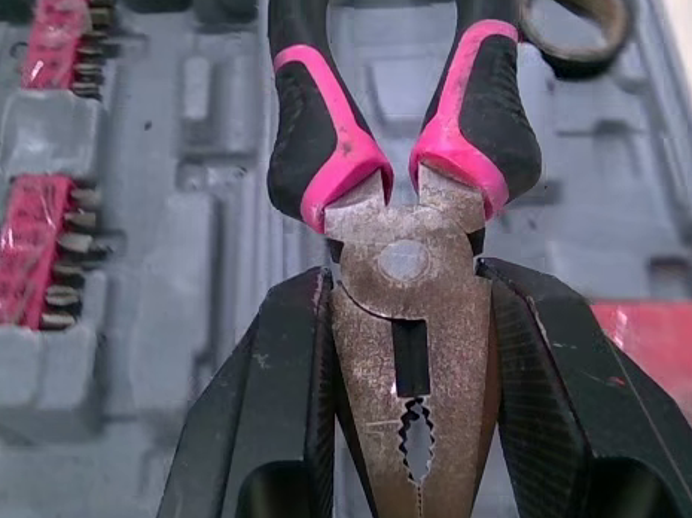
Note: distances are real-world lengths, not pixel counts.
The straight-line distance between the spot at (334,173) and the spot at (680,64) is 15.5 cm.
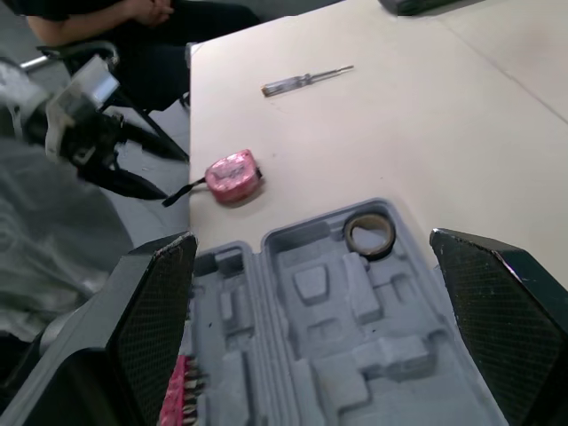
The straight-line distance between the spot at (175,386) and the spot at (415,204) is 24.9 cm.
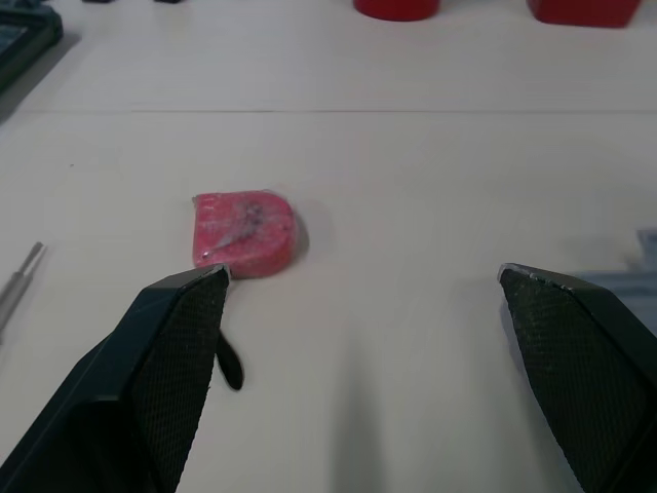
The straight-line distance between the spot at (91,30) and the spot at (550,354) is 56.5 cm.
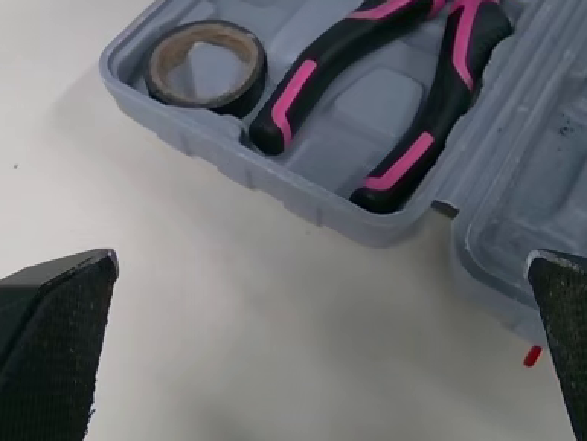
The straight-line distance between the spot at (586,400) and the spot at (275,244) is 11.6 cm.
